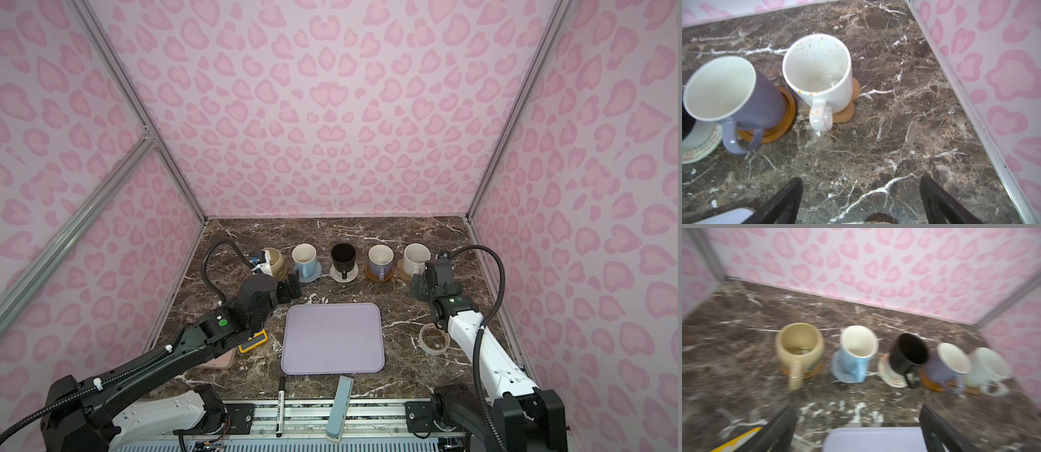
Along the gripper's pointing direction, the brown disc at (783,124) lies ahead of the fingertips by 5.4 in.
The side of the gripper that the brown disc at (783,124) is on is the left.
